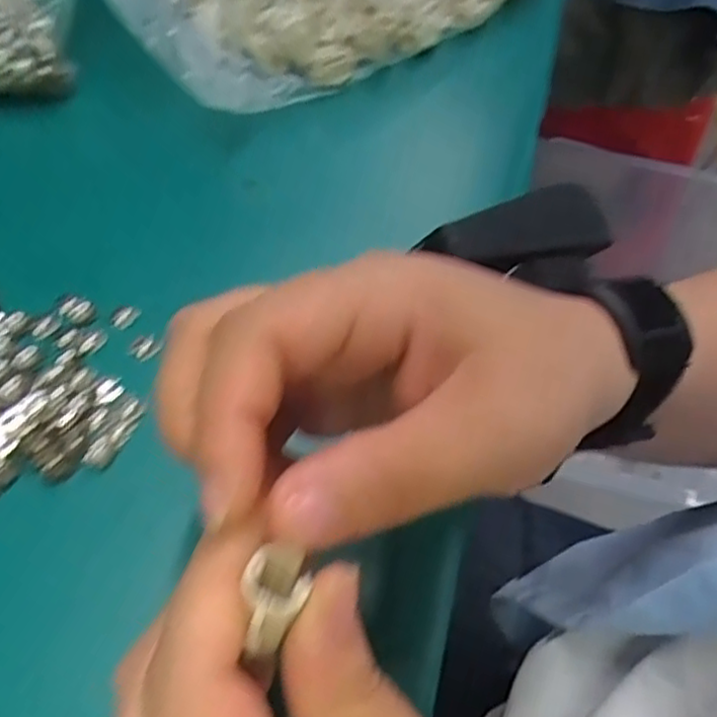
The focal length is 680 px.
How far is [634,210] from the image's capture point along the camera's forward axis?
3.261ft

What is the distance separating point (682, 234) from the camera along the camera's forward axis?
3.482 ft

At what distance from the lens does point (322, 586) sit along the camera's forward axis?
0.14 meters

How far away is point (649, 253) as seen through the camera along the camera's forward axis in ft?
3.66

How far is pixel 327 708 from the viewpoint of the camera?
0.14 metres

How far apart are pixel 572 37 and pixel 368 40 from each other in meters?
0.50

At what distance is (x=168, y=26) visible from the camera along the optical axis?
0.32 meters

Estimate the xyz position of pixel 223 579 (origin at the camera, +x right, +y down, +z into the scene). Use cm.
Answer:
(-2.6, 4.3, 13.2)

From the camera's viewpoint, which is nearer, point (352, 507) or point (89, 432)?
point (352, 507)

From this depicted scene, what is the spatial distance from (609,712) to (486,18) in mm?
363

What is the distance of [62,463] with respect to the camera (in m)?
0.23

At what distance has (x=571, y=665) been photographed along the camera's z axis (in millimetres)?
282

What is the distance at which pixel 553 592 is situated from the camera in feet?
1.06

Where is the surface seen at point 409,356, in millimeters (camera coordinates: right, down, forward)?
(12, 0, 160)

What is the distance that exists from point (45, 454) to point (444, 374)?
0.475 feet

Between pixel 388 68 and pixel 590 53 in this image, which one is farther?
pixel 590 53

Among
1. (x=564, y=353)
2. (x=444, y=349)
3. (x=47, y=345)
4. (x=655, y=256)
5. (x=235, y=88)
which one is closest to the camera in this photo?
(x=444, y=349)

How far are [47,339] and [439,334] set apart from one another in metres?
0.17

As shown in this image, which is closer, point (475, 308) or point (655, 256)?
point (475, 308)

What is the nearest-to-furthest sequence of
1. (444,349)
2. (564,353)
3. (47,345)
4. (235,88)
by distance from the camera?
(444,349) < (564,353) < (47,345) < (235,88)

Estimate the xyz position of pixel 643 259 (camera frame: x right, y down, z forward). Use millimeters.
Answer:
(476, -165, 1132)

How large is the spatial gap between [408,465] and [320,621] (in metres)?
0.04

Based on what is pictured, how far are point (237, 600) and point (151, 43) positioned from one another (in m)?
0.29
